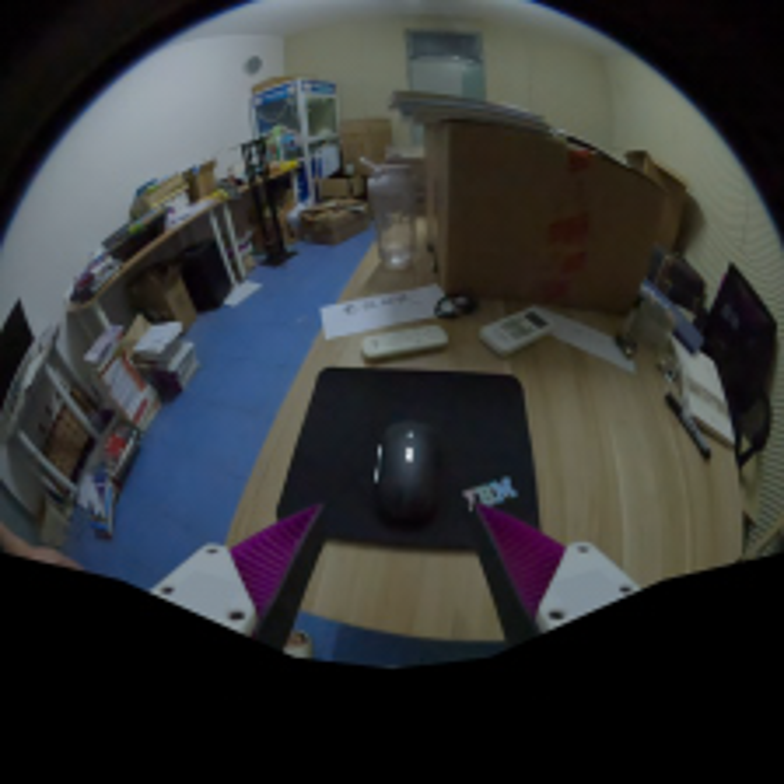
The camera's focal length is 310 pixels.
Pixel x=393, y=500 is 3.1 cm above the tabletop.
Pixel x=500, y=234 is 12.7 cm above the tabletop.
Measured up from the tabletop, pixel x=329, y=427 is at 0.0 cm.
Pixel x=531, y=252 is 10.3 cm above the tabletop.
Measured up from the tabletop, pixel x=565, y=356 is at 0.0 cm.
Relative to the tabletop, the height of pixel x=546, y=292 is 2.8 cm.
